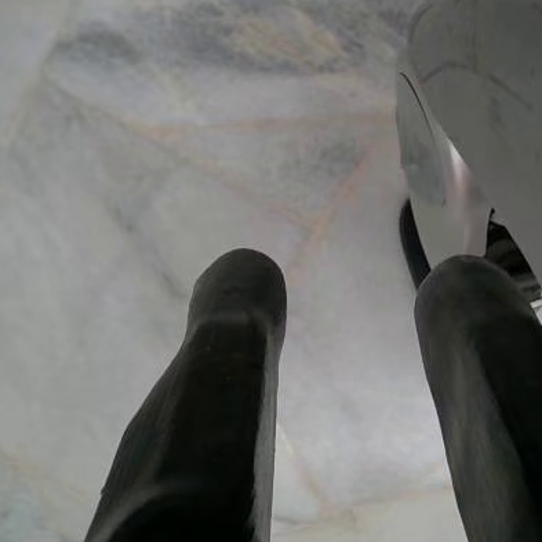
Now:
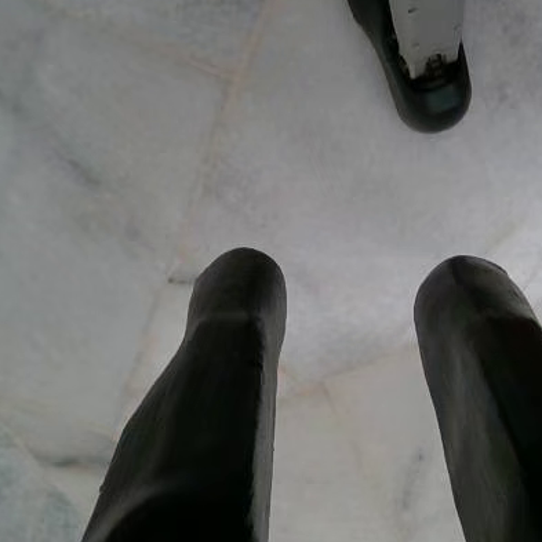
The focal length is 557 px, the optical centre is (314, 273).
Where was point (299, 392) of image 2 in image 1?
[326, 517]
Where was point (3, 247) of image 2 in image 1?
[87, 340]
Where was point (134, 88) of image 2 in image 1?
[230, 225]
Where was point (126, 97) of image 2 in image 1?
[222, 230]
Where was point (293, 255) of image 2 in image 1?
[341, 384]
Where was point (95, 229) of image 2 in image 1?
[171, 336]
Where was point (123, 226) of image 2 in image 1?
hidden
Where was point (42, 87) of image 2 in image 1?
[155, 213]
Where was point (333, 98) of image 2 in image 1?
[395, 256]
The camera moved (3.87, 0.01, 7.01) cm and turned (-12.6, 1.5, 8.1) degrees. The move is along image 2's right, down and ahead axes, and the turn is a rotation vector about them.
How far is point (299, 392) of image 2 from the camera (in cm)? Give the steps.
Same point in image 1: (326, 517)
Lens distortion: small
Corrected for the turn = (326, 517) rotated by (12.6, -1.5, -8.1) degrees = (335, 379)
Shift in x = 335 - 299 = 36 px
Pixels from centre = 335 - 314 = 21 px
Depth = (focal length * move right - pixels from centre * move ahead) / shift = (557 * 3.87 - 21 * 7.01) / 36 = (2155.59 - 147.21) / 36 = 2008.38 / 36 = 55.8 cm
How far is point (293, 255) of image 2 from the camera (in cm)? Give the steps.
Same point in image 1: (341, 384)
Lens distortion: small
Corrected for the turn = (341, 384) rotated by (12.6, -1.5, -8.1) degrees = (333, 257)
Shift in x = 333 - 293 = 40 px
Pixels from centre = 333 - 314 = 19 px
Depth = (focal length * move right - pixels from centre * move ahead) / shift = (557 * 3.87 - 19 * 7.01) / 40 = (2155.59 - 133.19) / 40 = 2022.4 / 40 = 50.6 cm
